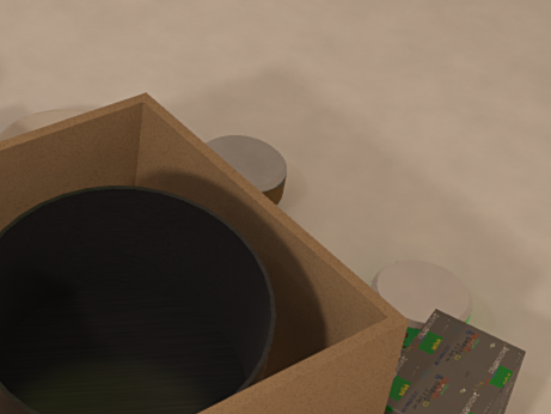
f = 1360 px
point x=532, y=159 or the box at x=444, y=407 farther away: Point x=532, y=159
direct distance point x=534, y=26–the pot at x=81, y=324: 78 cm
nearer to lens (point x=534, y=26 / point x=417, y=318): Point x=417, y=318
distance from camera to the pot at x=81, y=324: 100 cm
which nearer point x=469, y=182 vs point x=31, y=151: Point x=31, y=151
point x=222, y=358 depth (from camera): 100 cm
